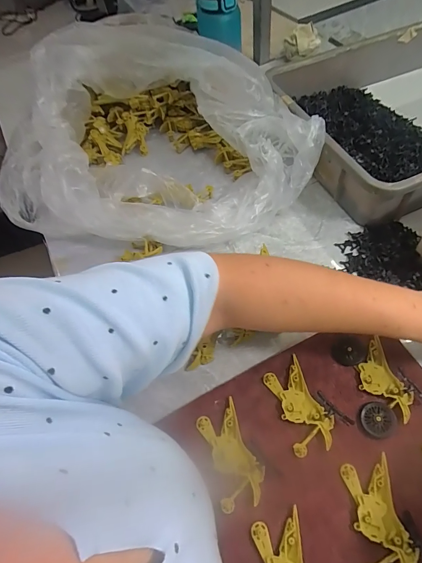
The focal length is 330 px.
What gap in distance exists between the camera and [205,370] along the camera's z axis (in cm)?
42.9

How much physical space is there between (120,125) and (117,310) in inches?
23.30

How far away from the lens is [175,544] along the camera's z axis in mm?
241

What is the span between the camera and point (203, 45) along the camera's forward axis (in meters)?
0.583

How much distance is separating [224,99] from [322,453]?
54.0cm

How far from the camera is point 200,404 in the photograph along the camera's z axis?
0.400 metres

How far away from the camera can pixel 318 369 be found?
15.73 inches

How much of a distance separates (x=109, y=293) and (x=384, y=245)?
40.9 centimetres

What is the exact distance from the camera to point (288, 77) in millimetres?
643

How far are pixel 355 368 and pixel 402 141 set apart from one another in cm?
43.9

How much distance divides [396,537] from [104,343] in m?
0.324

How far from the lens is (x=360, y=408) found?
14.59 inches

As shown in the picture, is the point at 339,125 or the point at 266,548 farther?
the point at 339,125

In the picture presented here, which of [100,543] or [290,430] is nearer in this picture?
[100,543]

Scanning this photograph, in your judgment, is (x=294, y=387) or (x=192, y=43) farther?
(x=192, y=43)

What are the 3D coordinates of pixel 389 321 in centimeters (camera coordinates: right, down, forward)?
(17.3, 3.9, 30.8)

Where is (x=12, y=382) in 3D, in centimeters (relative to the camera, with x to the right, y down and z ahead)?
(-11.8, 6.1, 20.6)

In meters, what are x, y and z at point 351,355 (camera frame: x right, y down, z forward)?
(0.177, 0.093, 0.403)

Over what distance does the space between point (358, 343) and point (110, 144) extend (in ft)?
1.996

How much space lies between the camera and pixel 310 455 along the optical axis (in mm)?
352

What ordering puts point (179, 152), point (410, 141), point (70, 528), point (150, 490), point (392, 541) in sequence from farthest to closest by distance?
1. point (179, 152)
2. point (410, 141)
3. point (392, 541)
4. point (150, 490)
5. point (70, 528)

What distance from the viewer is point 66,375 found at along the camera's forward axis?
9.11 inches

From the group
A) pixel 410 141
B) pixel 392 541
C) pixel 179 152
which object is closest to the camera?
pixel 392 541
